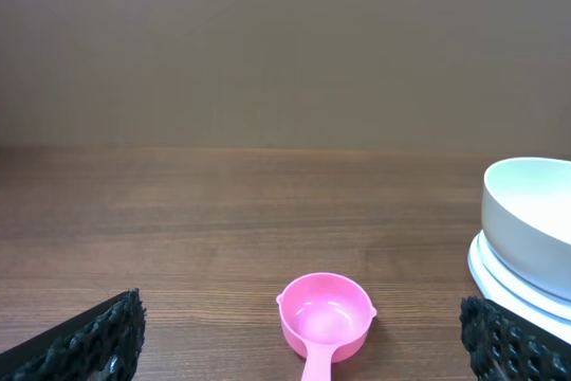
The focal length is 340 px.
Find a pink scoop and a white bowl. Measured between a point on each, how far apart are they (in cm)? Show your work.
Pink scoop: pixel (326, 308), depth ≈ 30.3 cm
White bowl: pixel (566, 210), depth ≈ 35.8 cm
Difference across the image ≈ 26.9 cm
Depth difference = 35.8 − 30.3 = 5.5 cm
Straight-line distance = √(difference across the image² + depth difference²) = √(26.9² + 5.5²) = 27.5 cm
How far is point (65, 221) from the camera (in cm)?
41.0
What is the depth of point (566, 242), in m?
0.24
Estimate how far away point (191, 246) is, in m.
0.38
